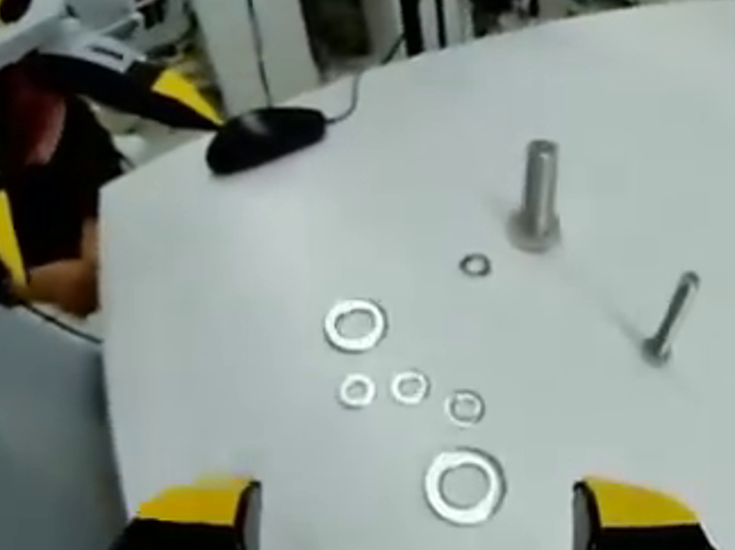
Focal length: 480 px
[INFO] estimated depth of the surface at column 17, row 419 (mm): 208
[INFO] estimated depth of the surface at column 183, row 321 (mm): 296
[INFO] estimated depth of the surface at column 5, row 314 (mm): 240
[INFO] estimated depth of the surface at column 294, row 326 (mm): 277
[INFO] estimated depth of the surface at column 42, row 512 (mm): 185
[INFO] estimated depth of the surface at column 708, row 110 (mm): 365
